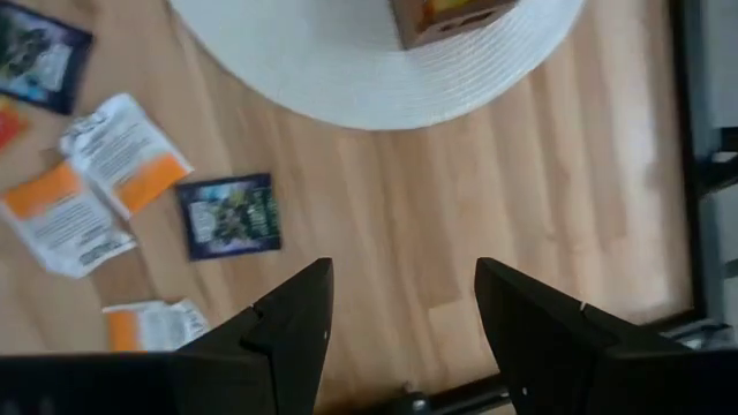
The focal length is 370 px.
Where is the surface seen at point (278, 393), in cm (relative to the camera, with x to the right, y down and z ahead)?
(-1.7, 3.1, 6.2)

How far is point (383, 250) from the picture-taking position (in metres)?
0.340

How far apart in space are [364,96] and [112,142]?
0.199 meters

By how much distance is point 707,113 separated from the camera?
0.343 m

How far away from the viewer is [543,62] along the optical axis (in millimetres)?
328

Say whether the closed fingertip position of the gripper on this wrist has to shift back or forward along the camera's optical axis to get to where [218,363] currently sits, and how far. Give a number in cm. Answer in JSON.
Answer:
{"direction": "back", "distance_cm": 6.6}

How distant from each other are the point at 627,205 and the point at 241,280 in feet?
1.225

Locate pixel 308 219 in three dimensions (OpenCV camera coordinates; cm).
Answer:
(-5.9, 1.0, 32.4)

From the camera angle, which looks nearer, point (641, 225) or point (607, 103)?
point (607, 103)

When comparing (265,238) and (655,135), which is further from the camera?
(655,135)

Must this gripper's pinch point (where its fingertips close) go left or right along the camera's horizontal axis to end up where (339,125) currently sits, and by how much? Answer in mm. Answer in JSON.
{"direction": "left", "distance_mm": 42}

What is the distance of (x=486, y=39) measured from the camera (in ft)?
1.037

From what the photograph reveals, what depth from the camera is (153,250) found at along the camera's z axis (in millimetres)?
309

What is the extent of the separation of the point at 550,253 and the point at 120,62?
40.3 centimetres

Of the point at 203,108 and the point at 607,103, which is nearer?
the point at 203,108

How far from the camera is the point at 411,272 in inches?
13.70

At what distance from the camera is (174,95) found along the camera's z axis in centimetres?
29.0

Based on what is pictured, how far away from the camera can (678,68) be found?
34.3cm

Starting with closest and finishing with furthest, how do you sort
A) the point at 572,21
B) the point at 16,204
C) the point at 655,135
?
the point at 16,204 < the point at 572,21 < the point at 655,135

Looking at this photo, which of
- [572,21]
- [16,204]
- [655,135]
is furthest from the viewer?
[655,135]

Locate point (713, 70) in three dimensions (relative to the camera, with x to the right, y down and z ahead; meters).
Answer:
(0.305, -0.125, 0.337)

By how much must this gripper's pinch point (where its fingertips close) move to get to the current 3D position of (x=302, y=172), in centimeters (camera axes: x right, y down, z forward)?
(-7.3, -4.9, 20.7)

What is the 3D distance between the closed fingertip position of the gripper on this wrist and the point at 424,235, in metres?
0.236

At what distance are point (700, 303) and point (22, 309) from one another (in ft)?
2.076

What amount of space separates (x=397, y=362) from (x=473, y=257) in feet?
0.412

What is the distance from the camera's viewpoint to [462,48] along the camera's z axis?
31.5 cm

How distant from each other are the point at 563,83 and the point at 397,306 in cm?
25.3
